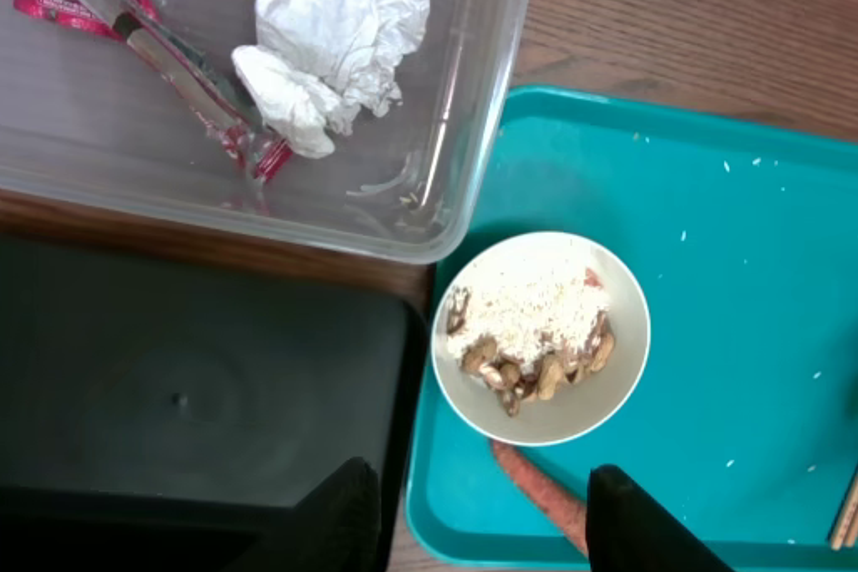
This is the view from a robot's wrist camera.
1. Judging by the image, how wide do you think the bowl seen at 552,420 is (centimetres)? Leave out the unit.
12.1
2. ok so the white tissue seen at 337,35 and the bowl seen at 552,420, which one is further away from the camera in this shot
bowl
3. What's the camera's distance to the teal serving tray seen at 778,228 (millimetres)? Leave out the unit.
347
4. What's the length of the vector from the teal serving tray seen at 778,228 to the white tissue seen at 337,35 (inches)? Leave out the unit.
11.2
